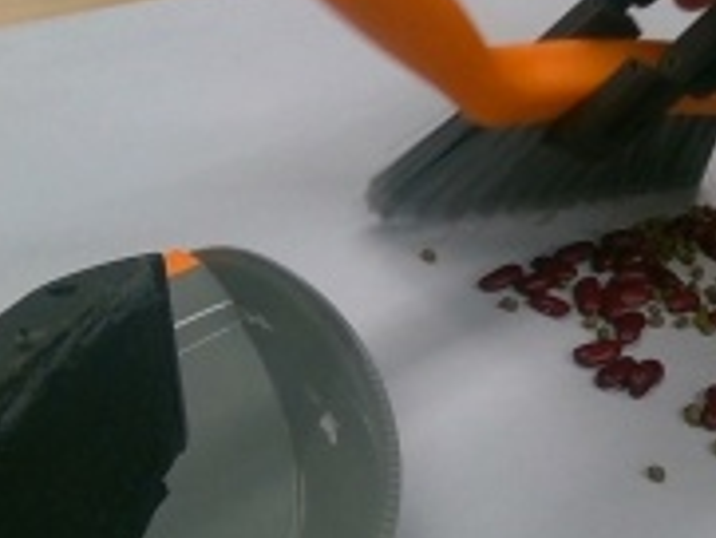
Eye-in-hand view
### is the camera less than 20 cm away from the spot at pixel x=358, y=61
no

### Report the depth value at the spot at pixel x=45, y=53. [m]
0.391 m

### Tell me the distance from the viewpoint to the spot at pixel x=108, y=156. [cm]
33.2 cm

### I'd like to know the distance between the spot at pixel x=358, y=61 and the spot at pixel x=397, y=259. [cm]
14.7 cm

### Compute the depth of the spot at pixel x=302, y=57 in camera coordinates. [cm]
40.4 cm

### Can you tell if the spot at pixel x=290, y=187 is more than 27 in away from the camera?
no

